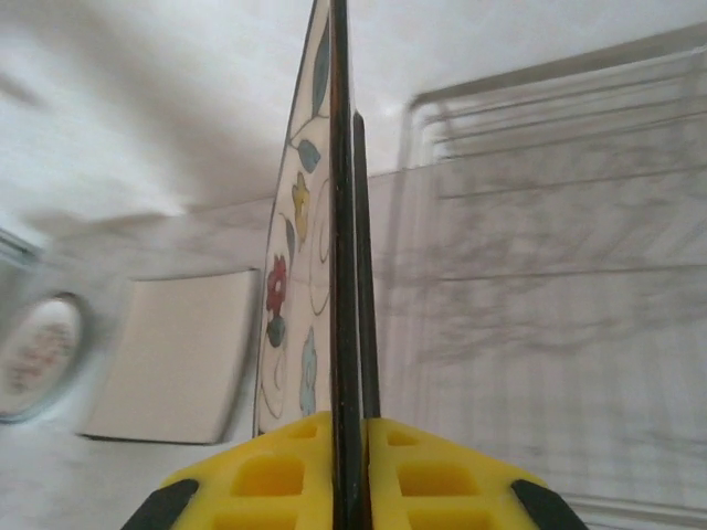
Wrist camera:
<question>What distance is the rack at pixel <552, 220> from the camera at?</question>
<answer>47.7 centimetres</answer>
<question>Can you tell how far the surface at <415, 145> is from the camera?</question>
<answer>54.4 centimetres</answer>
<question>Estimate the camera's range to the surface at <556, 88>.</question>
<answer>45.6 centimetres</answer>
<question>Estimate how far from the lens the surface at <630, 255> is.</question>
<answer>43.0 centimetres</answer>
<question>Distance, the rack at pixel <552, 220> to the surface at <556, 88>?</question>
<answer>13.9 centimetres</answer>
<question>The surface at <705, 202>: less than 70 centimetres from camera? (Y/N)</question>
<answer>Y</answer>
